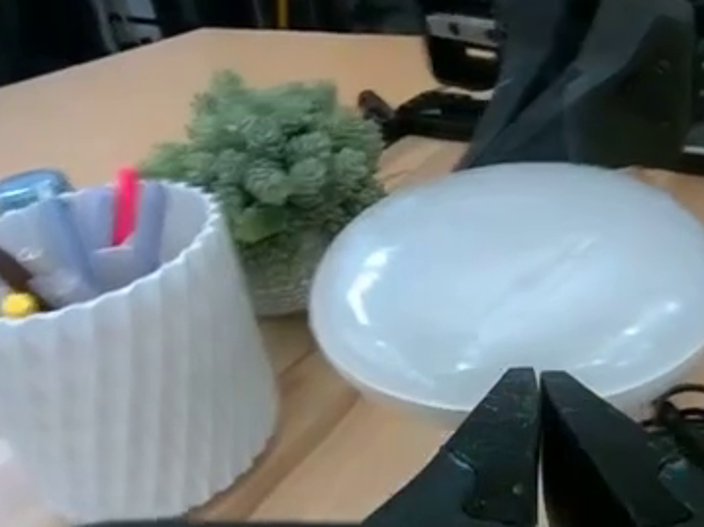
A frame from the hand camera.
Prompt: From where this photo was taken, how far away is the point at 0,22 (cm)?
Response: The camera is 167.6 cm from the point at 0,22.

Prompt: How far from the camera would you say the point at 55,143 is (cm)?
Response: It's about 82.0 cm away.

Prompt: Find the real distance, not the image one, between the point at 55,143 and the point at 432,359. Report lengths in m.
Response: About 0.788 m, straight-line.

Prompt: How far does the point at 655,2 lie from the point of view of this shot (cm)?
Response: Maybe 17.9 cm.

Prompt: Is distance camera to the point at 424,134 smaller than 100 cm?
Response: yes

